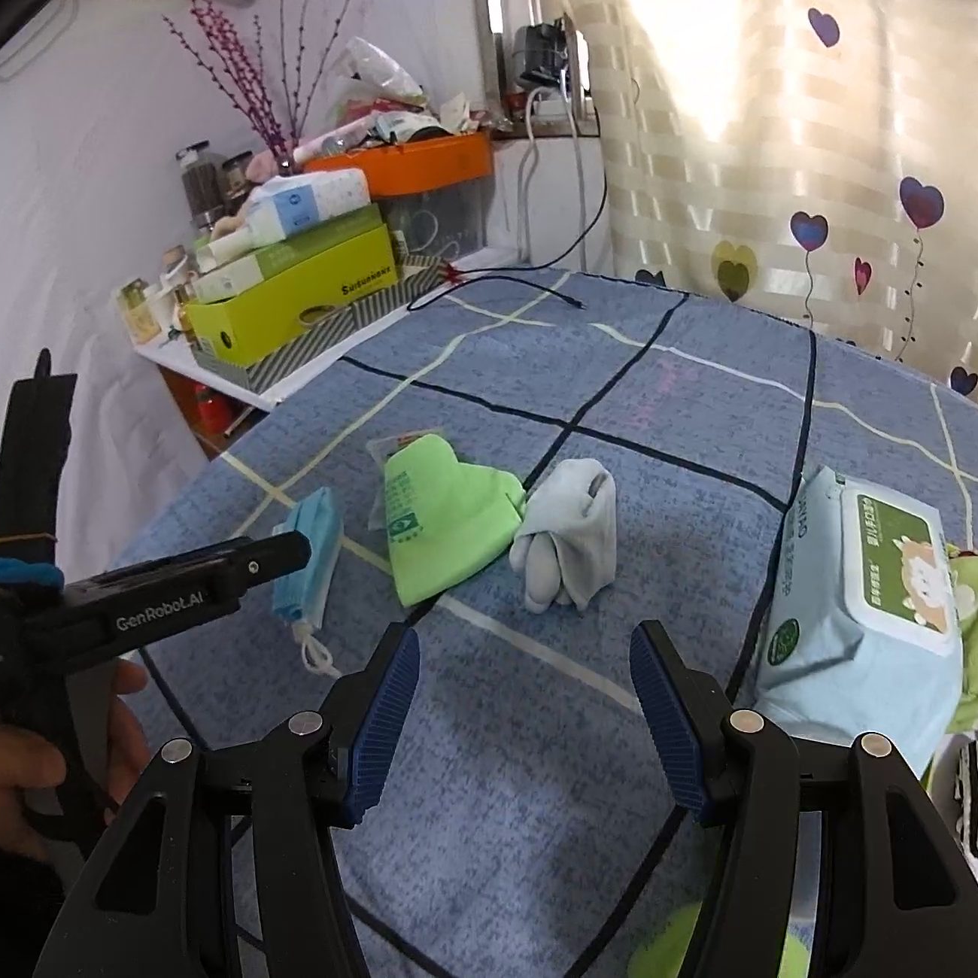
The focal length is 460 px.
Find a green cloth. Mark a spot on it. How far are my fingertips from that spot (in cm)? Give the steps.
Where the fingertips would meet: at (524, 638), depth ≈ 12.9 cm
Green cloth: at (449, 511), depth ≈ 27.1 cm
Forward = object depth - fingertip depth = 27.1 - 12.9 = 14.2 cm
Right of the fingertips ≈ -4.3 cm
Down from the fingertips ≈ -3.6 cm
Straight-line distance = √(forward² + right² + down²) = √(14.2² + (-4.3)² + (-3.6)²) = 15.3 cm
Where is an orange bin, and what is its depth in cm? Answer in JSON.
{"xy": [416, 168], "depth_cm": 49.0}
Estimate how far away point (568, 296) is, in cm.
50.2
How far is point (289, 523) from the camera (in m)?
0.254
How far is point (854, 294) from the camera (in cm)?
41.6
